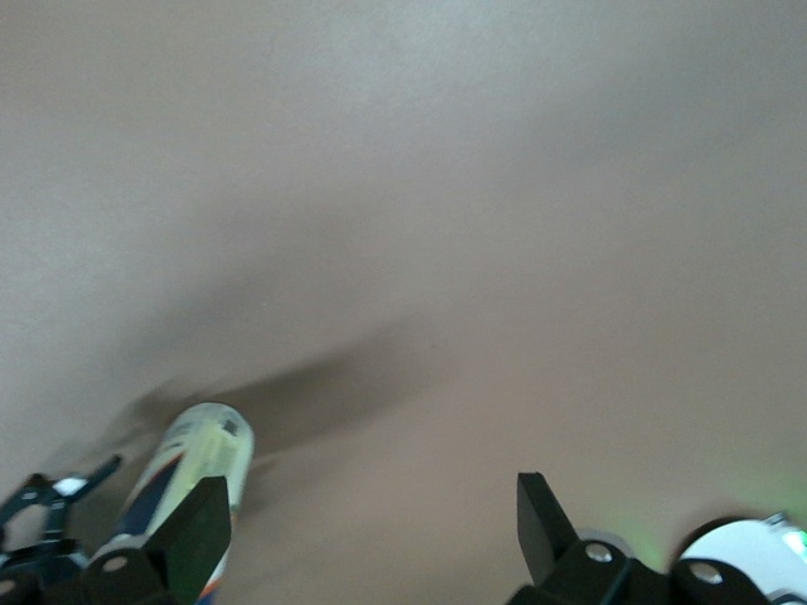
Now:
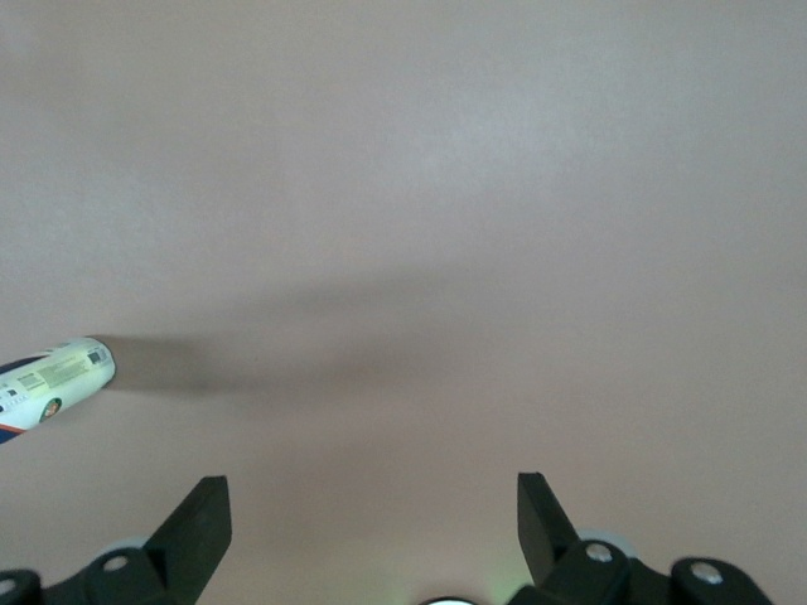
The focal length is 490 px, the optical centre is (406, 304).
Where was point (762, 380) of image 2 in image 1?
out of view
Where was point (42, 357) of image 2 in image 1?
[178, 458]
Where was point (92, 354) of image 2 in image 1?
[227, 425]
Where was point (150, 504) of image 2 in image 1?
[349, 564]
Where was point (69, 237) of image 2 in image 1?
[122, 280]
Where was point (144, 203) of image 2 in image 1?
[215, 191]
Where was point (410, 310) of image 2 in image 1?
[617, 212]
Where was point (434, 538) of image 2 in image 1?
[685, 467]
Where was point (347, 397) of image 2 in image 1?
[559, 350]
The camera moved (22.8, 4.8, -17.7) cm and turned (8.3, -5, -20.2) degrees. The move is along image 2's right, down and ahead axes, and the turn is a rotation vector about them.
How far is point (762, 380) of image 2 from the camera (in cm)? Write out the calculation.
In image 1: out of view, so can't triangulate
Depth by eye ≈ 59.9 cm
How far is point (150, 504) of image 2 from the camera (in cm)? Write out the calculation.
In image 1: (349, 564)
Lens distortion: small
Corrected for the turn = (349, 564) rotated by (-8.3, 5, 20.2) degrees = (283, 625)
Shift in x = 283 − 150 = 133 px
Pixels from centre = 283 − 406 = -123 px
Depth = (focal length × move right − pixels from centre × move ahead) ÷ shift = (490 × 22.8 − (-123) × (-17.7)) ÷ 133 = (11172 − 2177.1) ÷ 133 = 8994.9 ÷ 133 = 67.6 cm
